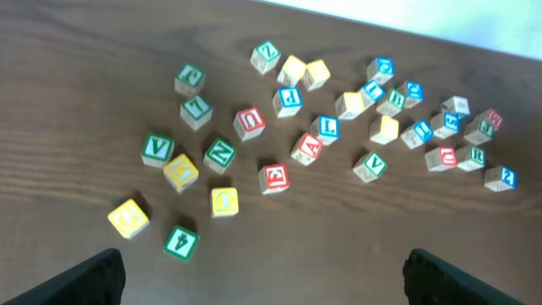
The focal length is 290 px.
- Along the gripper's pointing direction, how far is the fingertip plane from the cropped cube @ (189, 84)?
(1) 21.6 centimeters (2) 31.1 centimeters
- (2) 31.1 centimeters
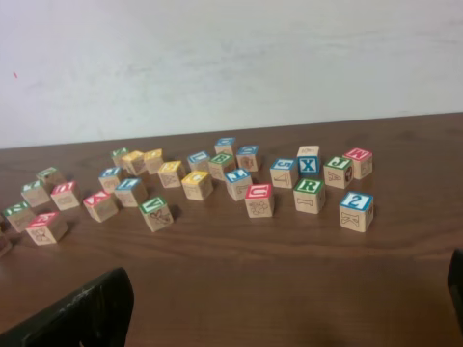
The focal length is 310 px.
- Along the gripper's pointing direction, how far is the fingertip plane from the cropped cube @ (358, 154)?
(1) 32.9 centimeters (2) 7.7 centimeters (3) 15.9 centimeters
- (1) 32.9 centimeters
